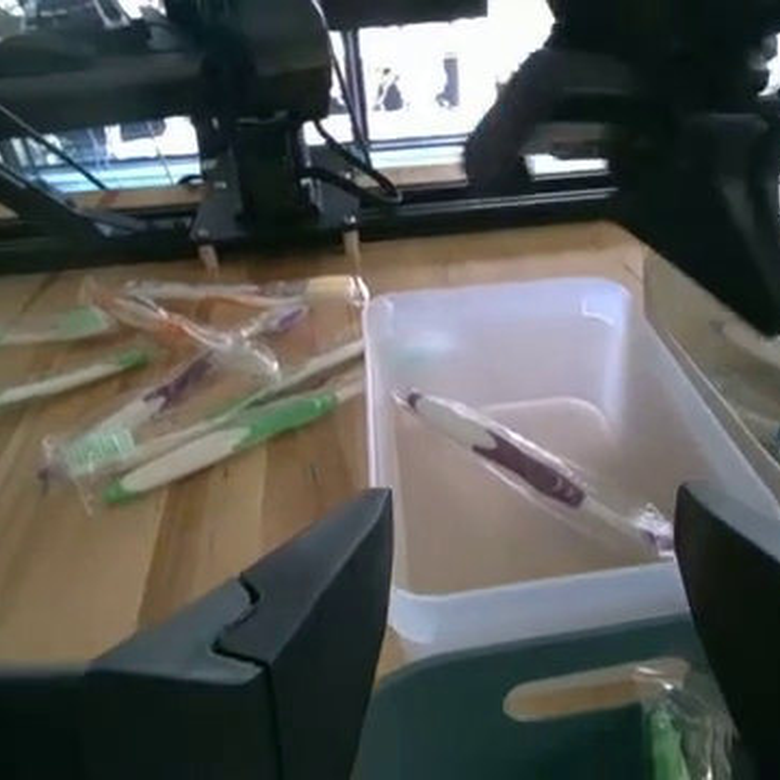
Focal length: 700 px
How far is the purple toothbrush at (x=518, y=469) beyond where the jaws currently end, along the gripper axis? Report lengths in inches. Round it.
7 inches.
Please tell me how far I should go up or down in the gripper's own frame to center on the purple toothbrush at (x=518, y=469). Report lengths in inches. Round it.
Down 3 inches.
